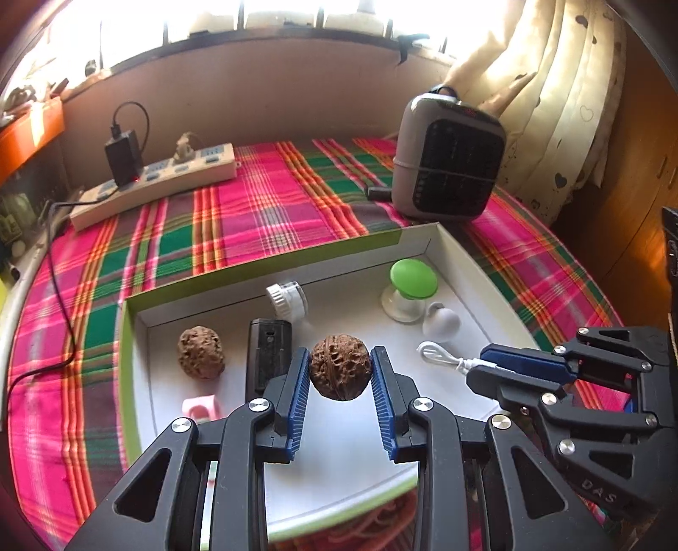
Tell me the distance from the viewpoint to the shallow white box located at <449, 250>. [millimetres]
roughly 194 mm
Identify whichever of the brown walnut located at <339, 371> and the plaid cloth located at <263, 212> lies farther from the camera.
the plaid cloth
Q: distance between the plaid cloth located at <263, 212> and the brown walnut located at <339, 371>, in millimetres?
roughly 194 mm
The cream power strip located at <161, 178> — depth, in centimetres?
roughly 24.5 cm
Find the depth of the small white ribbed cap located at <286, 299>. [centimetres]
roughly 14.7 cm
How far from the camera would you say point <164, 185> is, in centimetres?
roughly 24.9 cm
